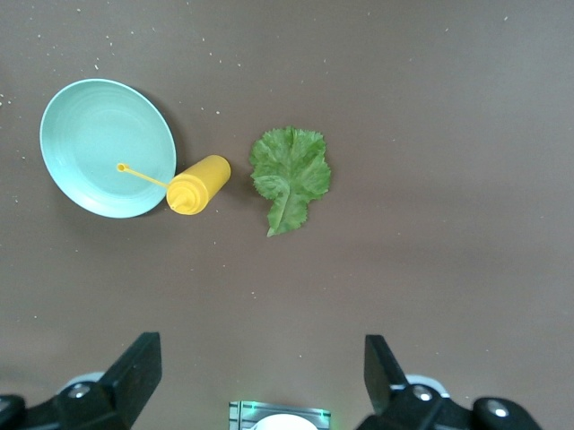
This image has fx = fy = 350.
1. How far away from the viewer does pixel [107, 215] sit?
Somewhere near 52.6 cm.
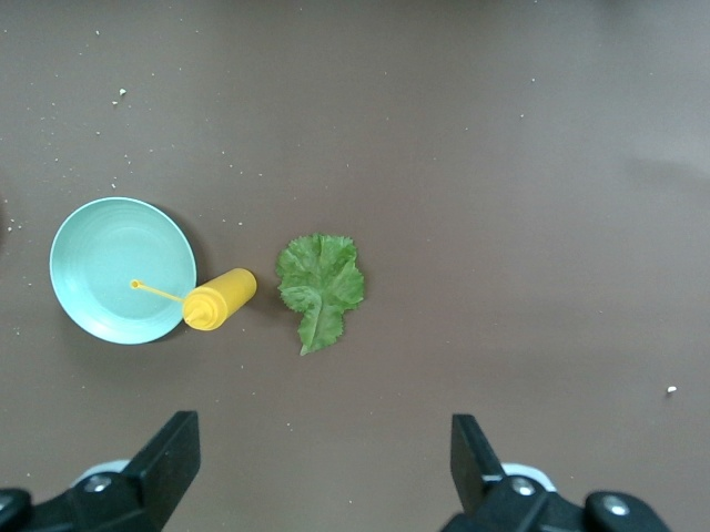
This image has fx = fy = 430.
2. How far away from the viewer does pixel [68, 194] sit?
Somewhere near 58.0 cm.
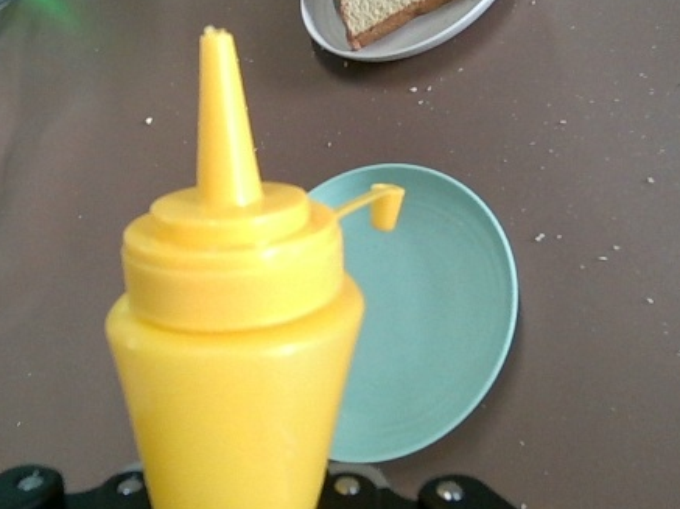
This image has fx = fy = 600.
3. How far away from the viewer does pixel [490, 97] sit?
Somewhere near 43.6 cm.
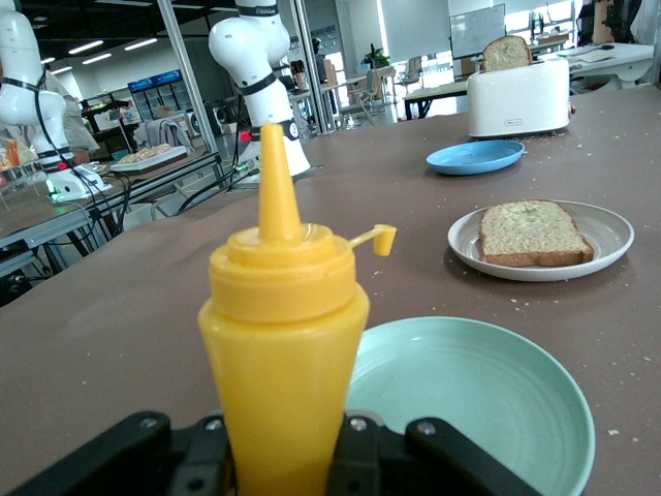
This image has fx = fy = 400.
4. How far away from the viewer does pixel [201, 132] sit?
Somewhere near 197.9 cm.
